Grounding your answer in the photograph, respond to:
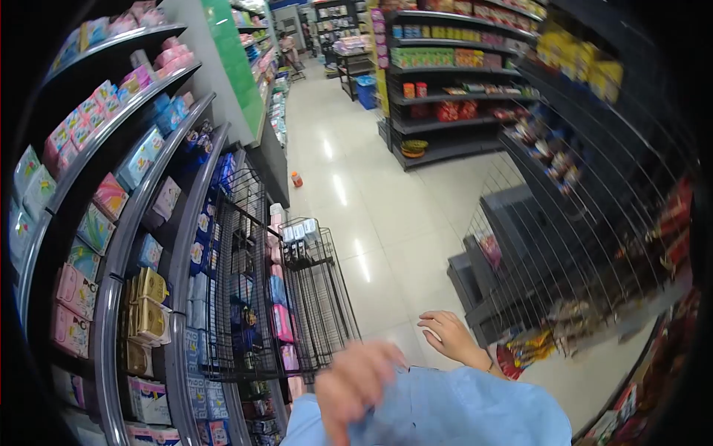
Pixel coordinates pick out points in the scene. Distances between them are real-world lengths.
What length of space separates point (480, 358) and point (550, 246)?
0.44 metres

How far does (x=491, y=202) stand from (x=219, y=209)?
1.20 meters

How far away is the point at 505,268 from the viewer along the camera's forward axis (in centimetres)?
80.3

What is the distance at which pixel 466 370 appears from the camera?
340mm

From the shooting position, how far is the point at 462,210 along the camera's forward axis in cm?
196.0

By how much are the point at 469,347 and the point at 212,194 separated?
1.22 m

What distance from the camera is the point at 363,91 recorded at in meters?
2.91

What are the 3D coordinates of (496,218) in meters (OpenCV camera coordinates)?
(0.557, -0.056, 0.803)

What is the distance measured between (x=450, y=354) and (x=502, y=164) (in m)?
0.65

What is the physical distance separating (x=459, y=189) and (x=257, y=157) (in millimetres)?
1832

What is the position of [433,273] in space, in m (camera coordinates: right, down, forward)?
(0.514, 0.287, 1.510)

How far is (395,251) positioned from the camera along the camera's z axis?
1.72 meters

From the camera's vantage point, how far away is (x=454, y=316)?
420 millimetres

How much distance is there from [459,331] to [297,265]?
97.8 cm

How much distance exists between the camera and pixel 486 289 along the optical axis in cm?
99.2

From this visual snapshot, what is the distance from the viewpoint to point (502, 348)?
953mm

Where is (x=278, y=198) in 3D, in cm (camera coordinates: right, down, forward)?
(-73.3, -30.4, 196.9)

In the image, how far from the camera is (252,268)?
1139 mm
